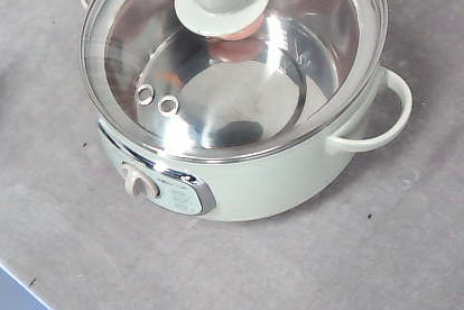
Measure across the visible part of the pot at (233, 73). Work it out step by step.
Real size: about 24.4 cm
Opposite edges: (89, 90), (410, 90)
Size in the image = 410 - 89 = 321 px
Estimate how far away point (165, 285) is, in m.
0.476
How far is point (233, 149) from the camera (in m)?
0.361
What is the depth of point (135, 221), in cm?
50.5
